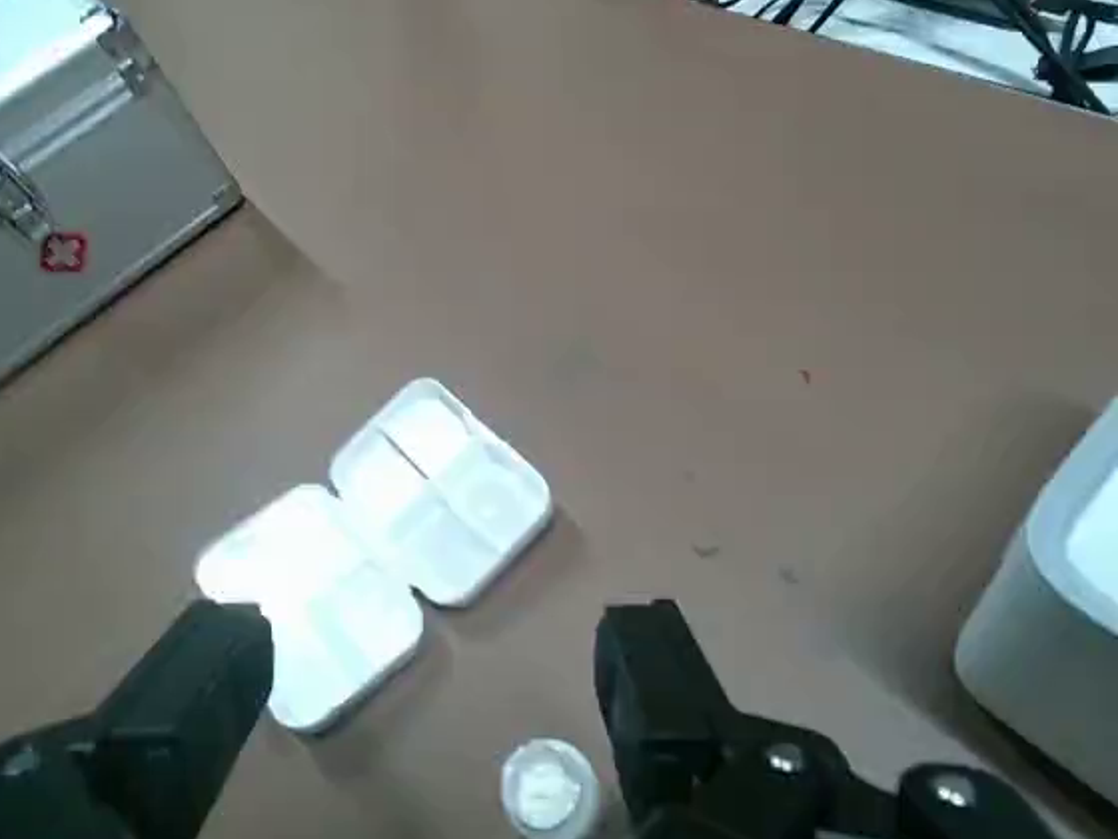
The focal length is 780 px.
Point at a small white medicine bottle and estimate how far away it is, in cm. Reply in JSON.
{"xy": [544, 790], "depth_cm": 25.8}
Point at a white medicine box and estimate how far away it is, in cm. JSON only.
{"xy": [376, 550], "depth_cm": 36.5}
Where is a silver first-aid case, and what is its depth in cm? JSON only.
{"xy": [10, 188], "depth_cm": 46.3}
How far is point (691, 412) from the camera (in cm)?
38.0
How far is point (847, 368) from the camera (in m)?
0.37
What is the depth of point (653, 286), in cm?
43.1
